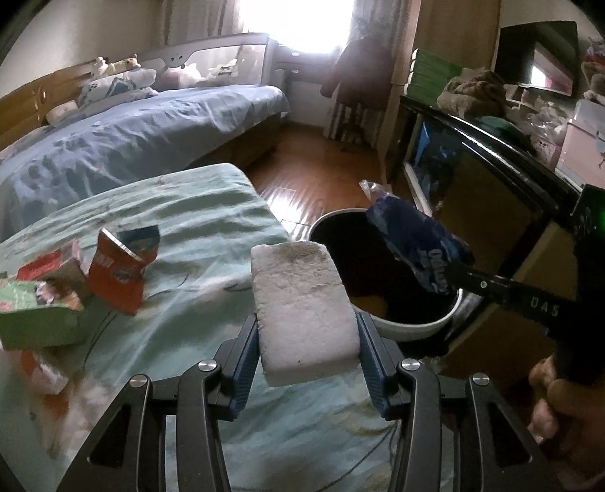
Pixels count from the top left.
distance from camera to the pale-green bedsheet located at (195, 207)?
270 millimeters.
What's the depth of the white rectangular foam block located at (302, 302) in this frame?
114 millimeters.
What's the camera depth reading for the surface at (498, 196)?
336 millimeters.
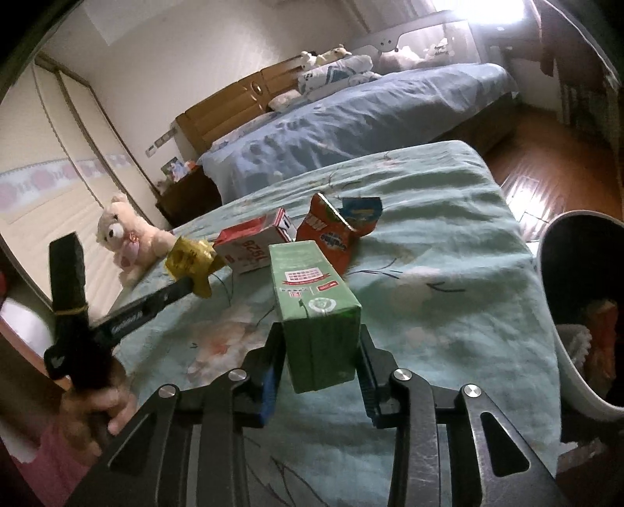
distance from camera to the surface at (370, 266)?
188 millimeters.
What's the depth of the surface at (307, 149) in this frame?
518 millimeters.
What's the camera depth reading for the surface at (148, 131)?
1619 millimeters.
